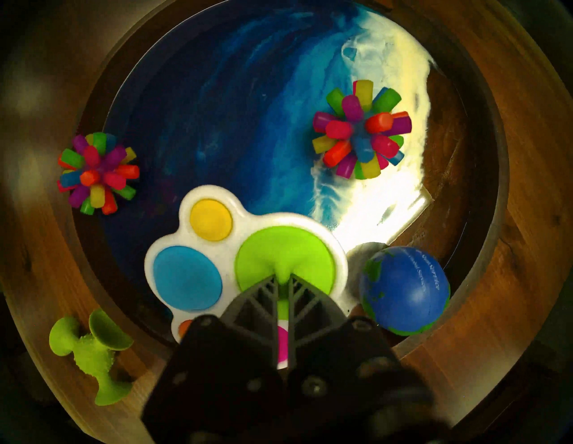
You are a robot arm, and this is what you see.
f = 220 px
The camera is 19.8 cm above the tabletop.
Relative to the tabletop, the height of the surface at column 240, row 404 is 15.0 cm.
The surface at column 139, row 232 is 0.0 cm above the tabletop.
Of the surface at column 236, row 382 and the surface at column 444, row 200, the surface at column 236, row 382 is higher.
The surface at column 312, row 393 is 14.7 cm above the tabletop.
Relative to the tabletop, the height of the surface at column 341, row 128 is 5.8 cm.
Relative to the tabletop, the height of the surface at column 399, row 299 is 6.0 cm.
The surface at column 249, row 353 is 13.3 cm above the tabletop.
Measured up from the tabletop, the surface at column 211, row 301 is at 6.8 cm.
